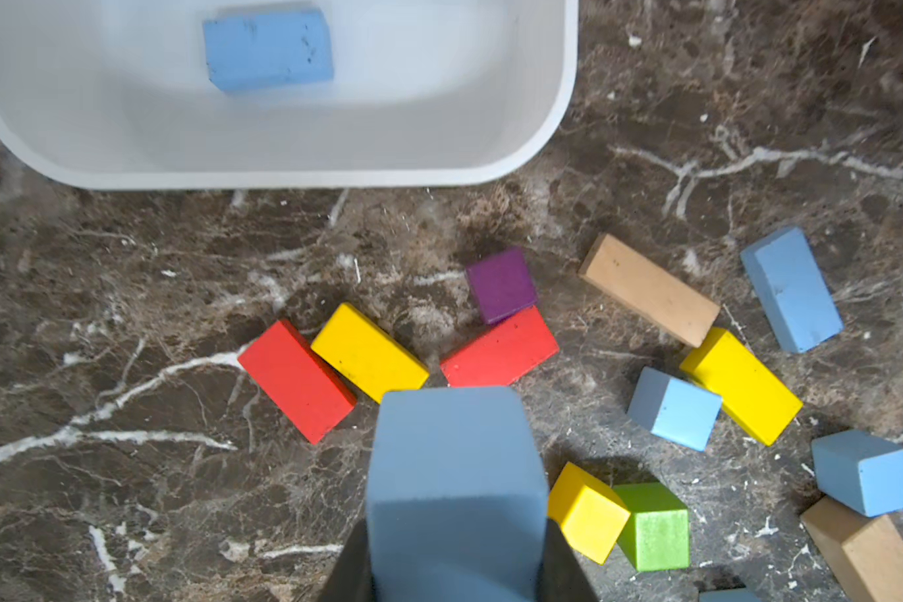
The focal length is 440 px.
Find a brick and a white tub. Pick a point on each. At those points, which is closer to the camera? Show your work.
Brick: pixel (791, 290), depth ≈ 24.3 cm
White tub: pixel (265, 176), depth ≈ 17.9 cm
Depths: 17.9 < 24.3
Answer: white tub
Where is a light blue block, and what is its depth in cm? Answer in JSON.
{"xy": [452, 481], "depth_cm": 7.4}
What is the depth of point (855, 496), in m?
0.239
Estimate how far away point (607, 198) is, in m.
0.252
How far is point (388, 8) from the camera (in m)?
0.240
